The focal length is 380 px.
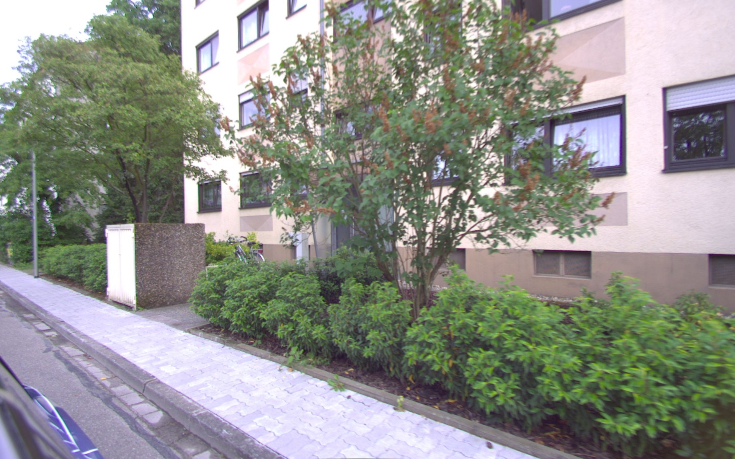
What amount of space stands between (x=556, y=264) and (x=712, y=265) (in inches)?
80.0

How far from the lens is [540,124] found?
3.30 metres

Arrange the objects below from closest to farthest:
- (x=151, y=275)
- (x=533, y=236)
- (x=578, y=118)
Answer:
(x=533, y=236), (x=578, y=118), (x=151, y=275)

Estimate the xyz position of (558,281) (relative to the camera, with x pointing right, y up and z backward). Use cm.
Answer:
(341, -90, -662)

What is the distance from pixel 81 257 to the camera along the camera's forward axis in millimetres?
9644

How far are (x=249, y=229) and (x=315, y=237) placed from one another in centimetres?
411

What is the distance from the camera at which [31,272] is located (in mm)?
15155

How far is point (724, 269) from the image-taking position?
5343 mm

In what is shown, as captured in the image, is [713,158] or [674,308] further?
[713,158]

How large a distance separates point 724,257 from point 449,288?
4.26 m

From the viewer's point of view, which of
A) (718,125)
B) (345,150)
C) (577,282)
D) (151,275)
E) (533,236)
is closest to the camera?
(533,236)

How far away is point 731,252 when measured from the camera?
206 inches

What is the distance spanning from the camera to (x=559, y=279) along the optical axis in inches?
263

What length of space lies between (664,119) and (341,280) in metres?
5.59

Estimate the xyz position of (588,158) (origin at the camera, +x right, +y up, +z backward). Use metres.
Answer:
(1.90, 0.57, -3.20)

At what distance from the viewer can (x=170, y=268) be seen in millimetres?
7241

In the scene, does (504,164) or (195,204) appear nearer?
(504,164)

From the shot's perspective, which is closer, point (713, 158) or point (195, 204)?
point (713, 158)

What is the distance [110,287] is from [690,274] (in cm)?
1000

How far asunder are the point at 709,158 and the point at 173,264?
8920 millimetres

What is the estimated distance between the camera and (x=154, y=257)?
7.04m

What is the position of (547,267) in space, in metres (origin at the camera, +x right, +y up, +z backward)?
(3.34, -0.69, -6.85)

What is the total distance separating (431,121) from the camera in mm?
2669
